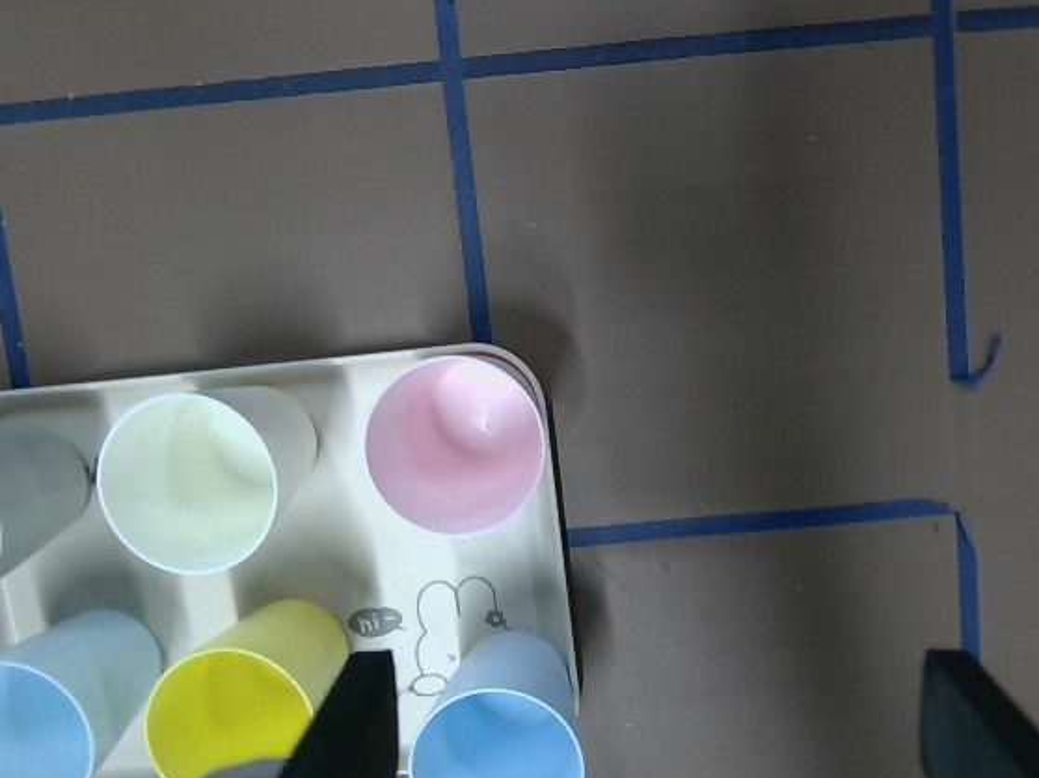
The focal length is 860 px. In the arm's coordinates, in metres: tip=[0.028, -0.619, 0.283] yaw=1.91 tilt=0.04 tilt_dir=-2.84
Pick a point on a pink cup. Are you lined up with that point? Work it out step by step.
Pink cup: at (457, 438)
Where the gripper would land: (628, 428)
Gap right in the image ~ -0.088 m
Gap up in the image ~ -0.003 m
Image right, in the arm's axes = (cos(yaw), sin(yaw)) = (cos(1.91), sin(1.91)) = (-0.333, 0.943)
Image up, in the arm's axes = (-sin(yaw), cos(yaw)) = (-0.943, -0.333)
Move = gap right * image right + gap up * image up = -0.088 * (-0.333, 0.943) + (-0.003) * (-0.943, -0.333) = (0.032, -0.082) m
Goal = tip + move = (0.028, -0.619) + (0.032, -0.082) = (0.060, -0.701) m
Distance to move = sqrt(0.032**2 + (-0.082)**2) = 0.088 m
Lined up (within 0.02 m)? 0.088 >= 0.02, so no
